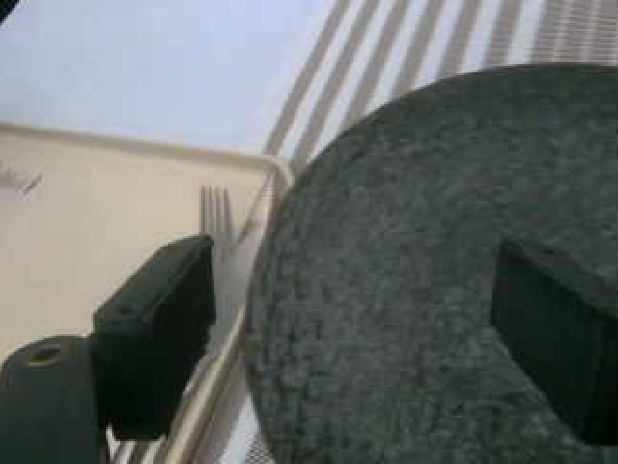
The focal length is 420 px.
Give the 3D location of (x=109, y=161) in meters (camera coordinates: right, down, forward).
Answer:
(-0.149, -0.053, 0.314)

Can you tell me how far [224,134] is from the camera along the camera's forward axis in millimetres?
284

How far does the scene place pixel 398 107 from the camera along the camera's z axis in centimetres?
20.5

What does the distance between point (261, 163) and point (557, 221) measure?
0.497ft

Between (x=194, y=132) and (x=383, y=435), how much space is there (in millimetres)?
232

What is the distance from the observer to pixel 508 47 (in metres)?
0.23

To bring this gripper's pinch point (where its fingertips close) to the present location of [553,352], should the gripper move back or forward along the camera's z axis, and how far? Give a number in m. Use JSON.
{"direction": "back", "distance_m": 0.037}

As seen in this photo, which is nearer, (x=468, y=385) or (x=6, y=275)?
(x=468, y=385)

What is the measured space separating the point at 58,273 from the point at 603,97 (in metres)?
0.32

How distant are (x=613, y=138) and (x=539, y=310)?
4.96 inches

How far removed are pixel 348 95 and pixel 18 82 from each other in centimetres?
38.7

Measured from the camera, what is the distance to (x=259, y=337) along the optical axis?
6.93 inches

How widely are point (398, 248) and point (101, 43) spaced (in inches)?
15.25

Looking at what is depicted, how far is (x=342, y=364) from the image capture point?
16.7 centimetres

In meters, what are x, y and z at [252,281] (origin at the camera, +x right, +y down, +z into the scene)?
(-0.025, 0.022, 0.189)

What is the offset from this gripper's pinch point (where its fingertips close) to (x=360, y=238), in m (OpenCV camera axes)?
(0.013, -0.003, 0.079)

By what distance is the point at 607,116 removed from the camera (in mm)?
167

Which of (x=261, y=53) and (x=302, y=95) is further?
(x=261, y=53)

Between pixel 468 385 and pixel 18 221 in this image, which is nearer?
pixel 468 385

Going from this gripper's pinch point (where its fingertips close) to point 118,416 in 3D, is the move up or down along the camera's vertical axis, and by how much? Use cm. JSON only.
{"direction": "down", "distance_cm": 2.4}

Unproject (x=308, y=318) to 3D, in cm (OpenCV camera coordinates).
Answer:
(0.0, 3.7, 17.9)

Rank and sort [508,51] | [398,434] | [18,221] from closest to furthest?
[398,434]
[508,51]
[18,221]

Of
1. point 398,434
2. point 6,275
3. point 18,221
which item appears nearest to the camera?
point 398,434

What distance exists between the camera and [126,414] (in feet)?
0.23

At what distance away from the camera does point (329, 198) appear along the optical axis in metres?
0.20

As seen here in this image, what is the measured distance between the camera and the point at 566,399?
0.236ft

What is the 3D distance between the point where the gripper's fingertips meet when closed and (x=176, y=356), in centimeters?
5.2
